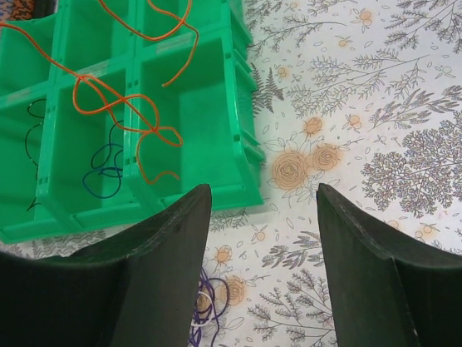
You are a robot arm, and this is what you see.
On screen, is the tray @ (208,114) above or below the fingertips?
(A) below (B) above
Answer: B
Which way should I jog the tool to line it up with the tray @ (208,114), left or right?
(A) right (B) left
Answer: B
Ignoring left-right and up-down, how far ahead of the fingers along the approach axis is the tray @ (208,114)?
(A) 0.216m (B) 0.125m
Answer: A
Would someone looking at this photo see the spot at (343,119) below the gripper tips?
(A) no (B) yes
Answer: A
